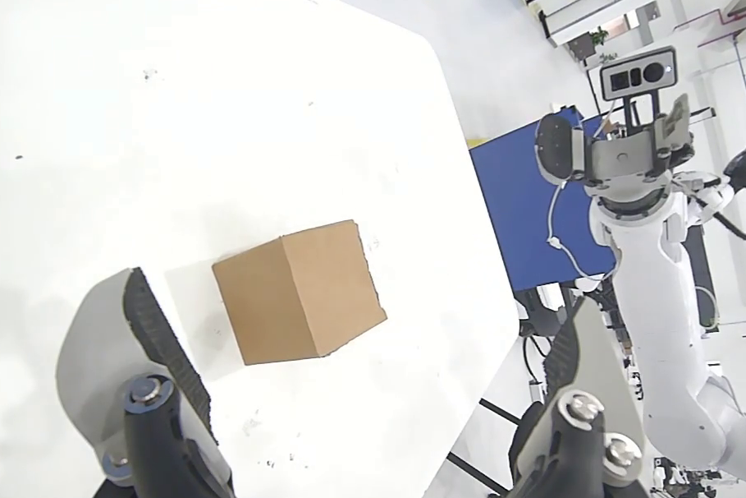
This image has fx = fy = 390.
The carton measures 4.4 inches across.
